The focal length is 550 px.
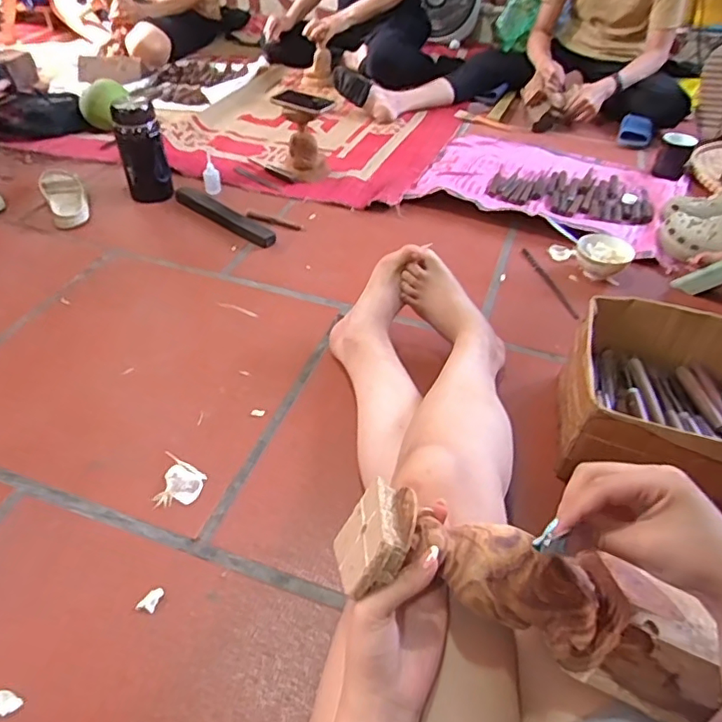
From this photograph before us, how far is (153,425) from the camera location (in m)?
0.793

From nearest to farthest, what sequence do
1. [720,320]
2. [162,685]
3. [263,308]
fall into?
[162,685], [720,320], [263,308]

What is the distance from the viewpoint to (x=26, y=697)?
0.549 m

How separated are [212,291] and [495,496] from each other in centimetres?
72.5

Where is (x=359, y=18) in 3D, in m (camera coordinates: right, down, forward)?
(-0.006, -1.185, 1.897)

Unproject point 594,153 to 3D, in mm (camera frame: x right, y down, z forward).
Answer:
(730, -647, 1712)

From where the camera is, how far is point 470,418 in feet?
2.061

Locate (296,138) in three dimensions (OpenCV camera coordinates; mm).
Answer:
(-160, -549, 1352)

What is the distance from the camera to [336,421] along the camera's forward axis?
80.7cm

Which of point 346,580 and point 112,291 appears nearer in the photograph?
point 346,580

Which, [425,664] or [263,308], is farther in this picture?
[263,308]

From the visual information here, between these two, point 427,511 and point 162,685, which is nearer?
point 427,511

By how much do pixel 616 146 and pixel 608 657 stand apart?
173.0 centimetres

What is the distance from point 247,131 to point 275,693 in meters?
1.538

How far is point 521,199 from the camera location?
1370 millimetres

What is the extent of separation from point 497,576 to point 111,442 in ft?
1.925

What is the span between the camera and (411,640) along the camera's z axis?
1.285 ft

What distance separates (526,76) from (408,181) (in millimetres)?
965

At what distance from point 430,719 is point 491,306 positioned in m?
0.818

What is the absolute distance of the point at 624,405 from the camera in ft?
2.618

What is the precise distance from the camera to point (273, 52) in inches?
82.80

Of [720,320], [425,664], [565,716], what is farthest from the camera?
[720,320]

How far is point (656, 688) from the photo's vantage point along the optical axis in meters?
0.412
